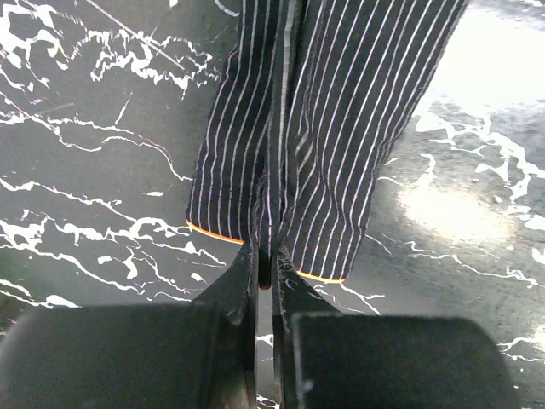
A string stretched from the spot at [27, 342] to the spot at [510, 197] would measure 18.8 cm.
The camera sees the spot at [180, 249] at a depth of 21.0 cm.
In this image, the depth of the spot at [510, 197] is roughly 15.8 cm.
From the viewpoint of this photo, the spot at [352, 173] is 15.1 cm away.
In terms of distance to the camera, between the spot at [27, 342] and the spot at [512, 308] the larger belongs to the spot at [512, 308].
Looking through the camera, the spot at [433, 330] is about 3.3 cm away.
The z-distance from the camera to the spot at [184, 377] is 4.4 cm.
